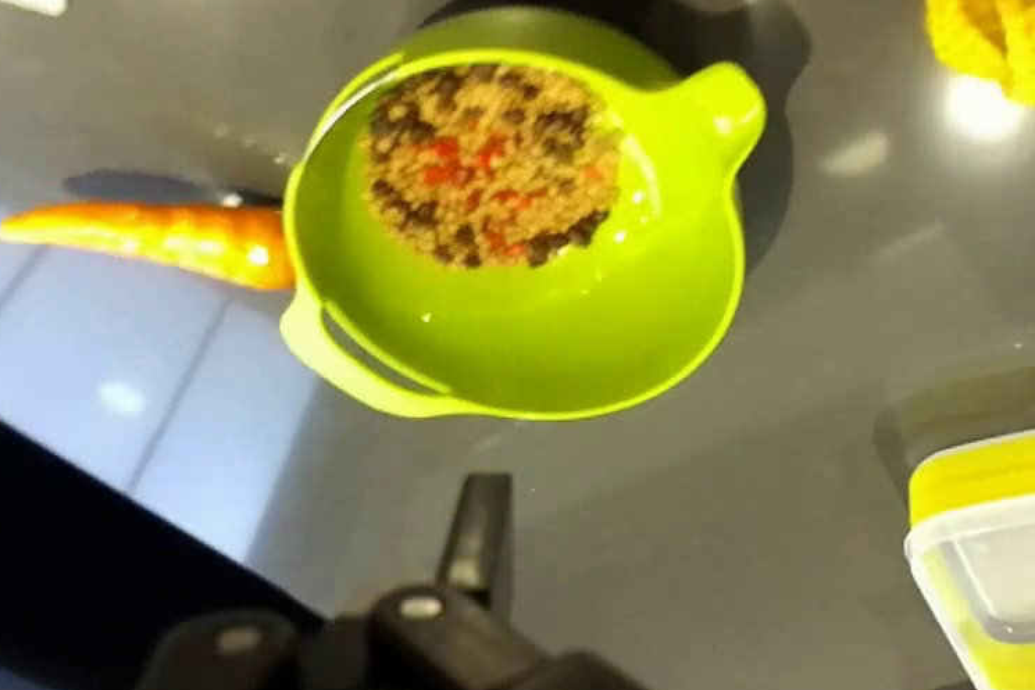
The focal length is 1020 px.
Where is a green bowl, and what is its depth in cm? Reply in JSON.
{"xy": [561, 339], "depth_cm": 47.4}
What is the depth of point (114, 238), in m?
0.461
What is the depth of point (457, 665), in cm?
10.4
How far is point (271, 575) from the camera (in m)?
0.742
